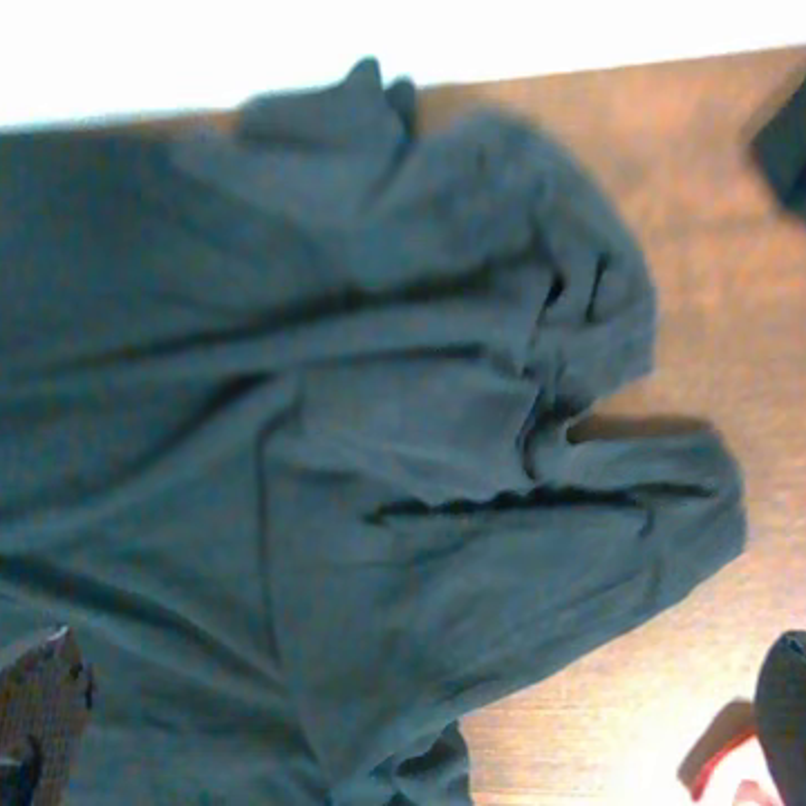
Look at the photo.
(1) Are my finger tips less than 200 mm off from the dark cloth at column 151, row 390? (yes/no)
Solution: No
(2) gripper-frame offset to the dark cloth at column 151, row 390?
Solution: Left: 157 mm, down: 97 mm, forward: 309 mm
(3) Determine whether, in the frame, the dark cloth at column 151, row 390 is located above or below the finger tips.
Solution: Above
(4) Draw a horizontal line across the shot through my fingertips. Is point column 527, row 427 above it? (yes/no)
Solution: Yes
